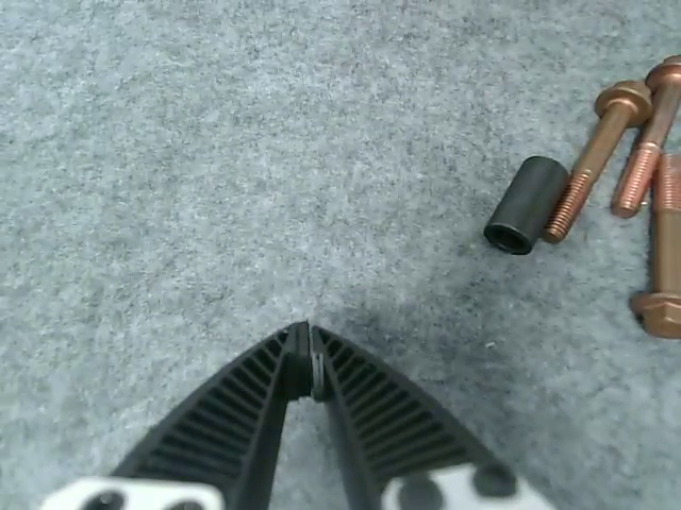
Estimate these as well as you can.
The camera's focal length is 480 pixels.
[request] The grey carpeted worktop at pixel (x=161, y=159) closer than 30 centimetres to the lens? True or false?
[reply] true
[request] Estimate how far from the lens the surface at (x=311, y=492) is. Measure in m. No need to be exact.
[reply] 0.15 metres
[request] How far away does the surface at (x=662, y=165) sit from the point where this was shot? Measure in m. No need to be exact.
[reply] 0.19 metres
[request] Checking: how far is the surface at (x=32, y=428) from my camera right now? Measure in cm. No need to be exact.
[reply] 16 centimetres
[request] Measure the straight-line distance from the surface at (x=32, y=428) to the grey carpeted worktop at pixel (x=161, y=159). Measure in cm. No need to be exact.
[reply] 11 centimetres
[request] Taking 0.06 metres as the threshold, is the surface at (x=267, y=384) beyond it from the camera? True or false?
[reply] true
